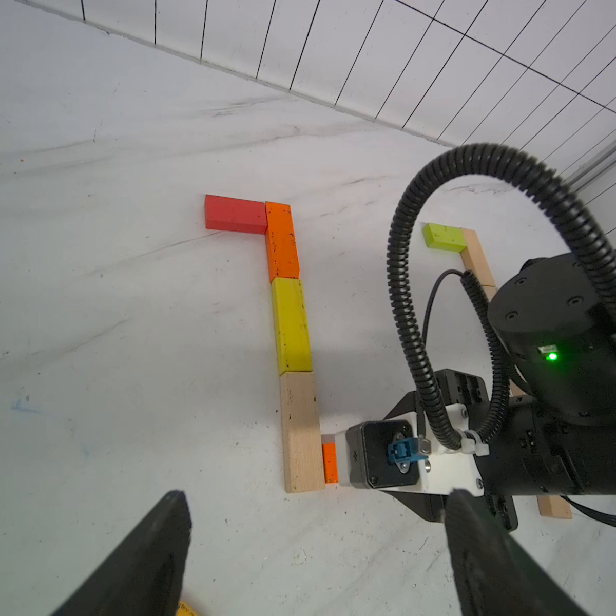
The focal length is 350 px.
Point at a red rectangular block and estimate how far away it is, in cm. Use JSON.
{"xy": [234, 214], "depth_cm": 34.7}
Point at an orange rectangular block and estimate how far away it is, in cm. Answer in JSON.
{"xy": [281, 242], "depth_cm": 35.2}
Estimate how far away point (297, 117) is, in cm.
47.2
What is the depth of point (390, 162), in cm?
51.6
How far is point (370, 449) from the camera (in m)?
0.185
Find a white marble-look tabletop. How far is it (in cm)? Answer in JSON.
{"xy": [14, 319], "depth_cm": 24.8}
